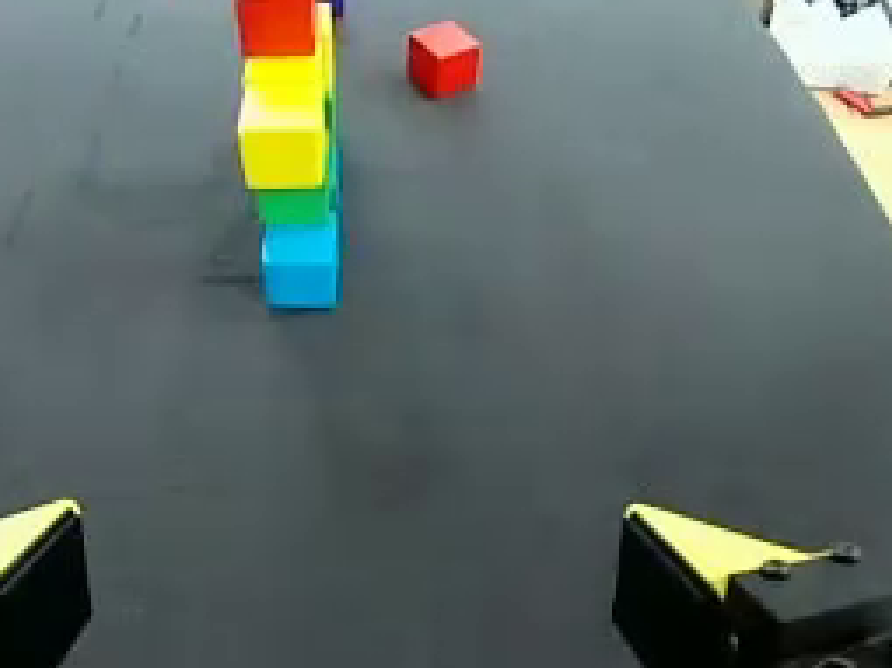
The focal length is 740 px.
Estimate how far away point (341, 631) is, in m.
0.235
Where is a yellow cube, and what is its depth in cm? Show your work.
Pixel: (281, 124)
Opposite edges: (283, 92), (283, 187)
Size in the image = 187 − 92 = 95 px
True size ≈ 3.7 cm
Depth = focal length × true size / size in the image = 740 × 3.7 / 95 = 28.8 cm
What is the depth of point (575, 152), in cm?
39.6
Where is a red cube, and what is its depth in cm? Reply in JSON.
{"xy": [281, 1], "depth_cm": 28.0}
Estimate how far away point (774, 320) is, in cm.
31.9
